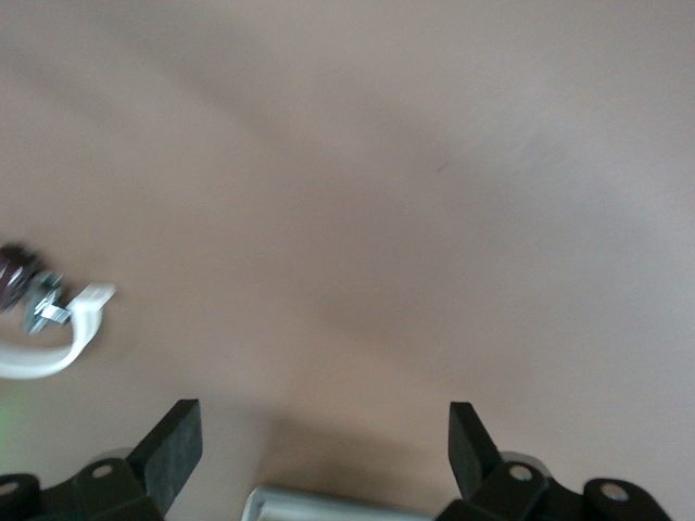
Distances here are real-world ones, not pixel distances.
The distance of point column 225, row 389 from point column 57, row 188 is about 246 millimetres.
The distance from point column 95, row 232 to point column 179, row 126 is 124 millimetres.
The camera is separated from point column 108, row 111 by 297 millimetres.
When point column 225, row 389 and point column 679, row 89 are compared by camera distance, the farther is point column 225, row 389.
